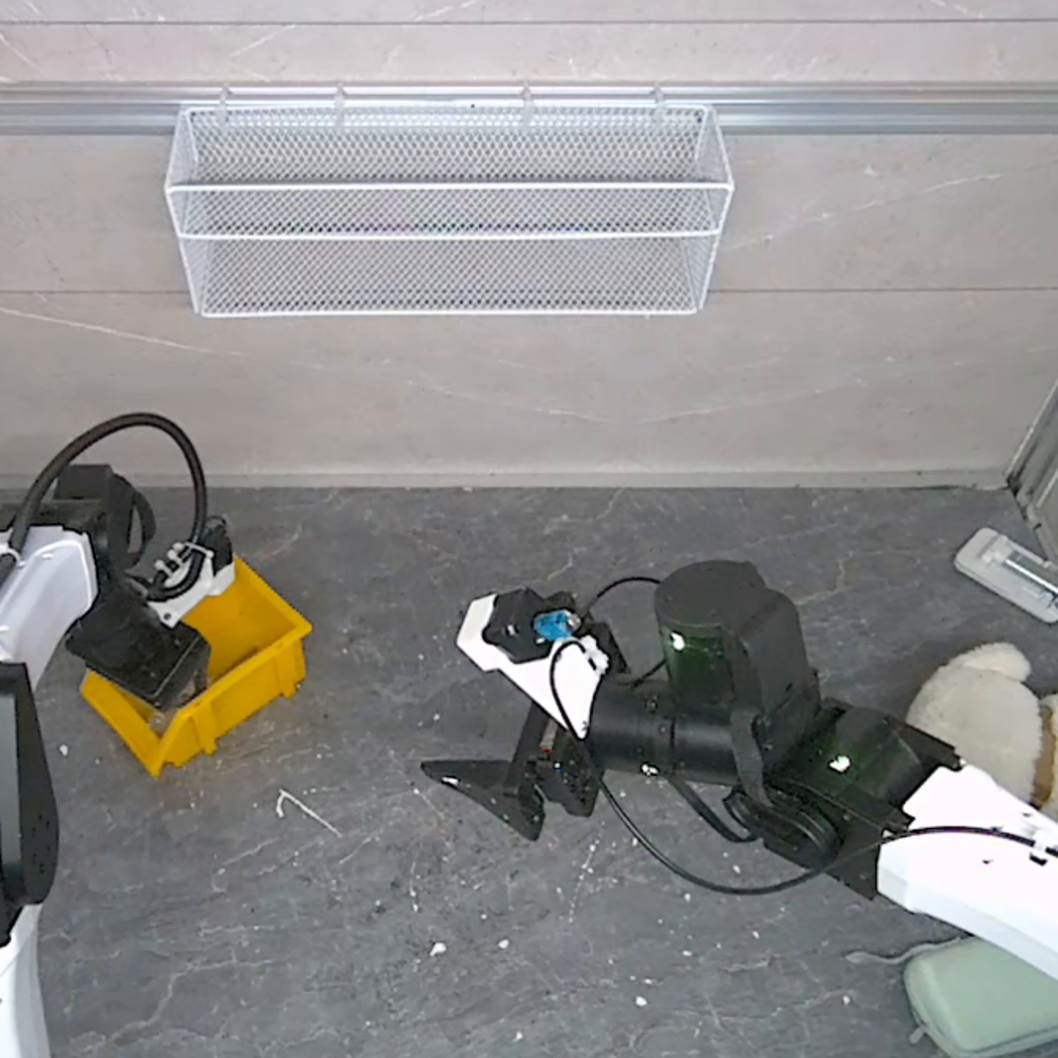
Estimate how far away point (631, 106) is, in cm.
91.7
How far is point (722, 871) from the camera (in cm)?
95.6
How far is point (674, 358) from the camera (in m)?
1.16
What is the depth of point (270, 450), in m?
1.25
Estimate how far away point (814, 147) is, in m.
0.98
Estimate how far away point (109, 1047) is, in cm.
86.2
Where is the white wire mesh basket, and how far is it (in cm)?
(283, 221), 102.9 cm
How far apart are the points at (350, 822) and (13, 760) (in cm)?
45.0
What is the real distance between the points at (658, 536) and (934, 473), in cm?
33.8
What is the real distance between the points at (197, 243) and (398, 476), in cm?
42.0
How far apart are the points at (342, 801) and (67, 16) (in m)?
0.67
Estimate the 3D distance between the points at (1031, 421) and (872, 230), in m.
0.34
